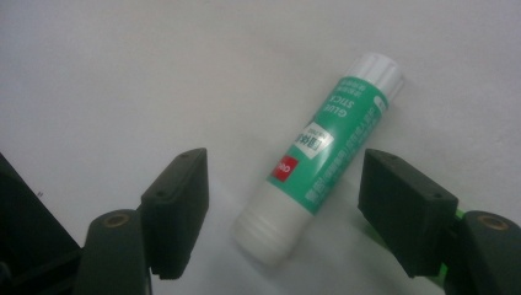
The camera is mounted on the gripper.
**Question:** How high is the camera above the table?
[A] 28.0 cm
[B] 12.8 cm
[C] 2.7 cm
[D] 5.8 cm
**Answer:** [B]

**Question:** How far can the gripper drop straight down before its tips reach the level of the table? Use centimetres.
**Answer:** 1.7 cm

